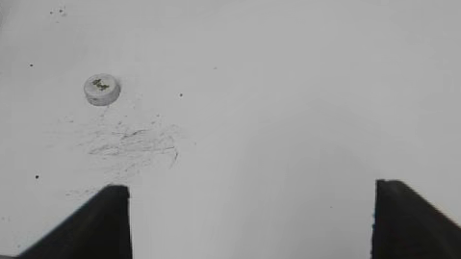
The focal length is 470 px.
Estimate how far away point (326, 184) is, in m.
0.387
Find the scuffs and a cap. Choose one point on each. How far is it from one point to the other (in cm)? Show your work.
Scuffs: pixel (128, 142), depth ≈ 40.5 cm
Cap: pixel (101, 89), depth ≈ 42.3 cm
Gap in the image plane ≈ 5.5 cm
Depth gap = 42.3 - 40.5 = 1.8 cm
Total distance = sqrt(gap in the image plane^2 + depth gap^2) = sqrt(5.5^2 + 1.8^2) = 5.8 cm
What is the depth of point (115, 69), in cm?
45.1
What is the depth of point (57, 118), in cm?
41.6
